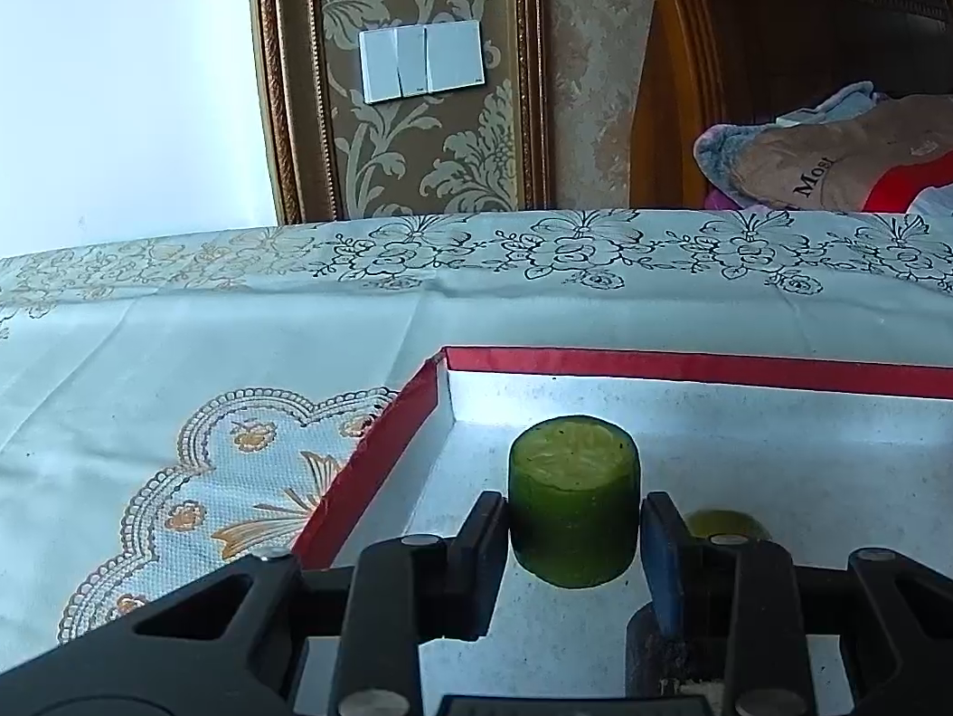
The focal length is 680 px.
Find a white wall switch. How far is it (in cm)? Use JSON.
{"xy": [420, 59], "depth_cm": 76.9}
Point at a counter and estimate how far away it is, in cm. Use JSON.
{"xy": [128, 377], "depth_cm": 30.5}
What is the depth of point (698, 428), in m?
0.260
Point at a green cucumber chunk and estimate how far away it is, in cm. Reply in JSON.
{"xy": [575, 513], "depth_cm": 14.1}
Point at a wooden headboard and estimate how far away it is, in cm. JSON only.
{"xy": [789, 42], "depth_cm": 121.0}
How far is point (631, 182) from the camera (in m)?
1.169
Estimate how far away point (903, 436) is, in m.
0.249
